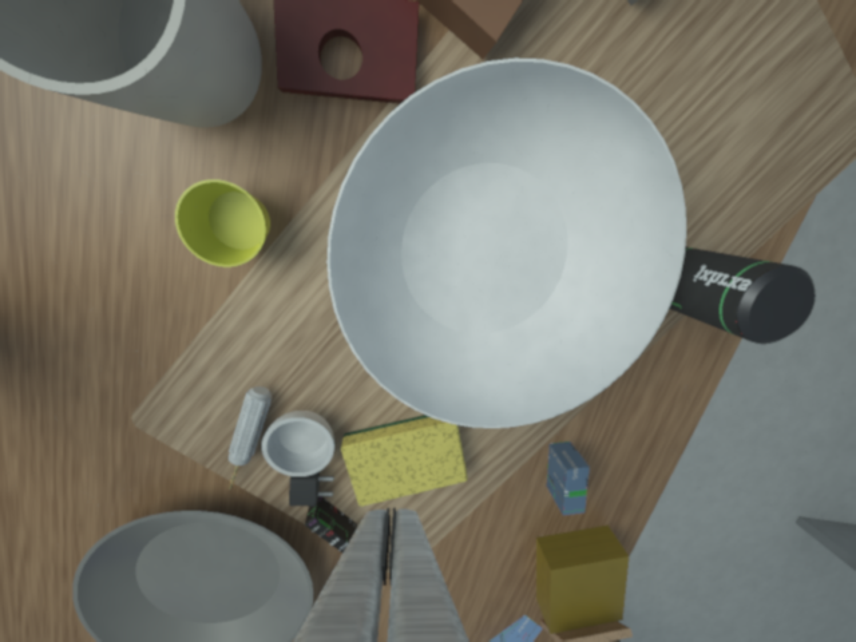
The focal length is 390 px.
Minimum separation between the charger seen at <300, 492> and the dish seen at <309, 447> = 0.9 centimetres
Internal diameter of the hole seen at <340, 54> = 3.1 centimetres
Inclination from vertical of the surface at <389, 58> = 90 degrees
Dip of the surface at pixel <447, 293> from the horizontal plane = 0 degrees
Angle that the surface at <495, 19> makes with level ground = 0 degrees
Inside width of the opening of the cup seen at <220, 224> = 5.7 centimetres
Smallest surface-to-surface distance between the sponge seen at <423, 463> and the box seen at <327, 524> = 3.4 centimetres
